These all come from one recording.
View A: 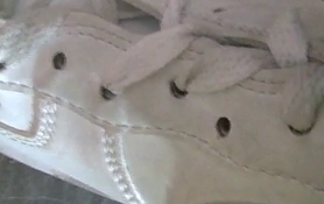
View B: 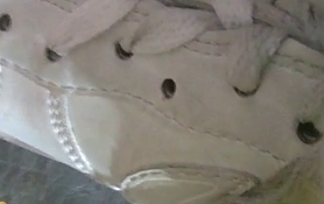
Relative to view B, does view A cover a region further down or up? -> up
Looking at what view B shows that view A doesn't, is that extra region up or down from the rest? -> down
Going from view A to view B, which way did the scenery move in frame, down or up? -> up
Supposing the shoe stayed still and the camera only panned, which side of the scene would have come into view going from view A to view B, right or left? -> right
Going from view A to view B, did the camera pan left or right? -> right
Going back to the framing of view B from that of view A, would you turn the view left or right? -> right
